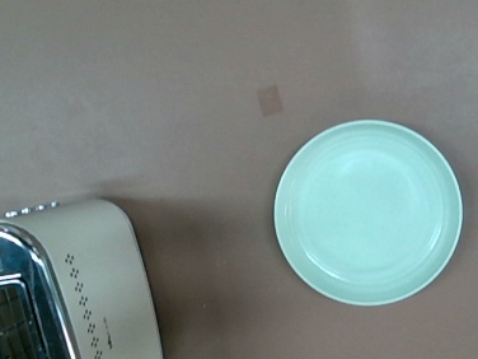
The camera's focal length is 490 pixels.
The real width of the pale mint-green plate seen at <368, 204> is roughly 20.0 centimeters.
